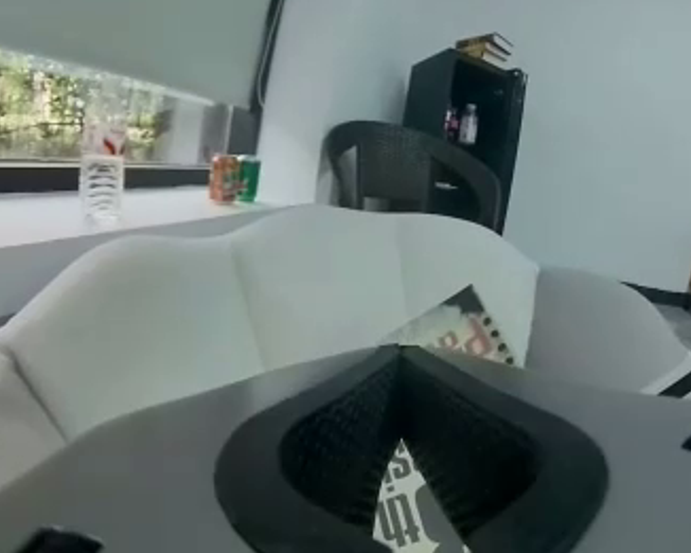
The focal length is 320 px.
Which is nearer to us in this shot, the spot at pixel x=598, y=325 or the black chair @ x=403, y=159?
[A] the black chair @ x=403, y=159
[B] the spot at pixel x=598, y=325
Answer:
[B]
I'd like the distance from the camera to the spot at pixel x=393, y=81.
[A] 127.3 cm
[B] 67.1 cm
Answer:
[A]
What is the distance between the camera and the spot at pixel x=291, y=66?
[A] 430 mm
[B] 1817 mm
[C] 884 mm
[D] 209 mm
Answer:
[C]
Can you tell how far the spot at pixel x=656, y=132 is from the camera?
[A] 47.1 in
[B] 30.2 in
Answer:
[A]
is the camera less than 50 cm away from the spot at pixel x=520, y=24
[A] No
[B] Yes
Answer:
[A]
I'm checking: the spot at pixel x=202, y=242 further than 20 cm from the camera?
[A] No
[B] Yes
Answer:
[B]
